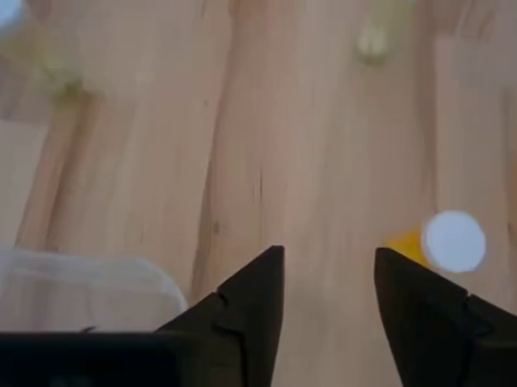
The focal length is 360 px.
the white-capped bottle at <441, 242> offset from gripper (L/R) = 4.8 cm right
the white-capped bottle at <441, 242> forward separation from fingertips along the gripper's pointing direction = 3.9 cm
